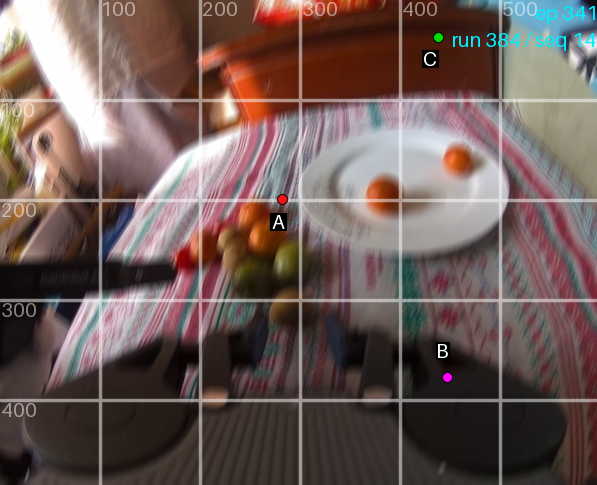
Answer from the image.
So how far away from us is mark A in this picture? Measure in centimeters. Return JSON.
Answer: {"result_cm": 28.0}
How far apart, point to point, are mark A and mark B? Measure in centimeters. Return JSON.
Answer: {"result_cm": 24.3}
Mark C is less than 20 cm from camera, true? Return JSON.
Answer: {"result": false}
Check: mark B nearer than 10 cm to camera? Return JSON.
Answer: {"result": true}
